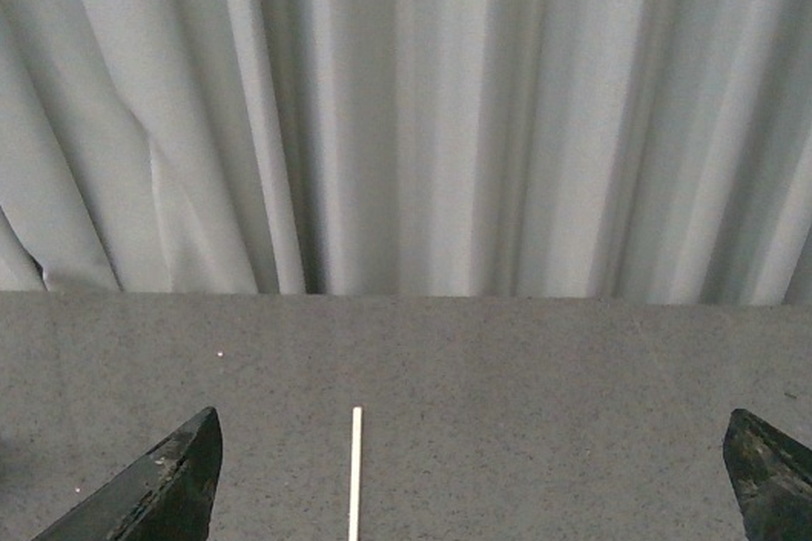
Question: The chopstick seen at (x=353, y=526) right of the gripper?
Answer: No.

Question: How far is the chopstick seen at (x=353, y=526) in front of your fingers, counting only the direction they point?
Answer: 0.204 m.

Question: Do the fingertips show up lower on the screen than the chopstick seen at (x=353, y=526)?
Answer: No.

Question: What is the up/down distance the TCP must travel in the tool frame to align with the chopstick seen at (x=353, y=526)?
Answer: Down: 0.282 m.

